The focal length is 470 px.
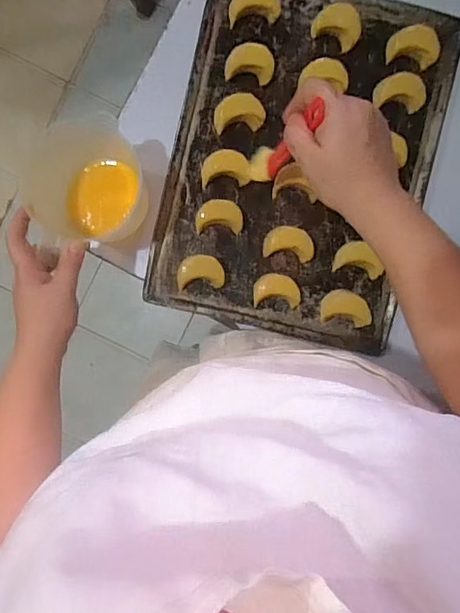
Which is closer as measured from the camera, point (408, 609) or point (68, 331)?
point (408, 609)

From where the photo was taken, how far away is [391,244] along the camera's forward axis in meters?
0.382

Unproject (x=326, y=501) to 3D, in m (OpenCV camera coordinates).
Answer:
(0.040, 0.082, 0.197)

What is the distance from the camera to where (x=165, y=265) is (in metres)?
0.619

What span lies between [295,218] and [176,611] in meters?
0.544

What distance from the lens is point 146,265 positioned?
619mm

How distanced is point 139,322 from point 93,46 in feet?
2.706

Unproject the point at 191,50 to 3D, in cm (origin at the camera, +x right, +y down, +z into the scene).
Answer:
(-5.0, -33.2, 60.7)

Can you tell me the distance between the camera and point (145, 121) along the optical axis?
61.1cm

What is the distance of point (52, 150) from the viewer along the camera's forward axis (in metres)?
1.398

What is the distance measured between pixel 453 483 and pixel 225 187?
496 millimetres

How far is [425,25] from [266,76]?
0.212 m

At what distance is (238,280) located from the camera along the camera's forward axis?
627 millimetres

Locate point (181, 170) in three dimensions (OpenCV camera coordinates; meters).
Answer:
(-0.063, -0.178, 0.614)

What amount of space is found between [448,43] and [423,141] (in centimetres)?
12.6

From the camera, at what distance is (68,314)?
0.475m

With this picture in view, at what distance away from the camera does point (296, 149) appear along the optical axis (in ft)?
1.332

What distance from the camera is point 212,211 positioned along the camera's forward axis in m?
0.609

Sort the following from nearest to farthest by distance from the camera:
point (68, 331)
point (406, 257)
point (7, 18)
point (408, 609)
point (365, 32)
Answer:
point (408, 609) → point (406, 257) → point (68, 331) → point (365, 32) → point (7, 18)

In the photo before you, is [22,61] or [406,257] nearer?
[406,257]

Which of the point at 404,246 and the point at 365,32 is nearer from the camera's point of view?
the point at 404,246

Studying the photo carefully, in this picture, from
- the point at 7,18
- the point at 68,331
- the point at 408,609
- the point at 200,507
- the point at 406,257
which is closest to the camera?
the point at 408,609

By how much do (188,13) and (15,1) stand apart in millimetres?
1051
